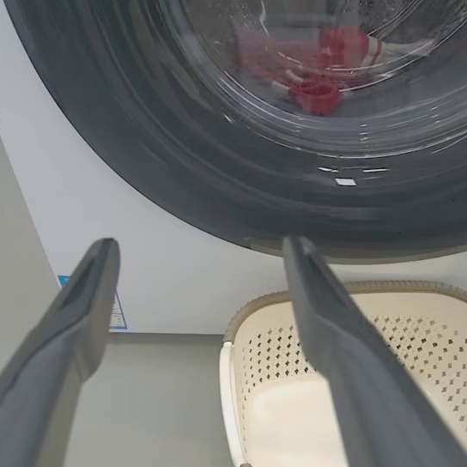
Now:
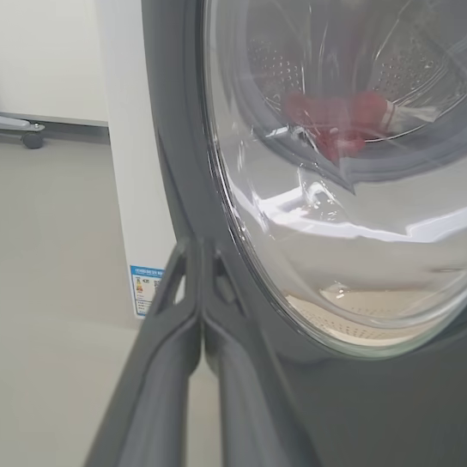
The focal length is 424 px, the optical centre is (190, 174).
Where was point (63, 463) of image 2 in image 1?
out of view
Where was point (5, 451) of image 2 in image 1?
out of view
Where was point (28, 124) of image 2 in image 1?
out of view
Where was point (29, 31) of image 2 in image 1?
out of view
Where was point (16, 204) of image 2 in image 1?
out of view
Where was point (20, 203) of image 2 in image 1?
out of view
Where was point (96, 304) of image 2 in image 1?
[31, 314]
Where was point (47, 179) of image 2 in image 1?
out of view
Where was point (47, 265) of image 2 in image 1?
out of view
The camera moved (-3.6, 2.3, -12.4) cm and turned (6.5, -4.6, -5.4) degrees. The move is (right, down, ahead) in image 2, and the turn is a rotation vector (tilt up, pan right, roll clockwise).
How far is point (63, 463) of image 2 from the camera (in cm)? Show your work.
In image 1: out of view, so can't triangulate
Depth by eye ≈ 46.5 cm
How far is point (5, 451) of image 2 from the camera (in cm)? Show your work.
In image 1: out of view, so can't triangulate
Depth by eye ≈ 47.7 cm
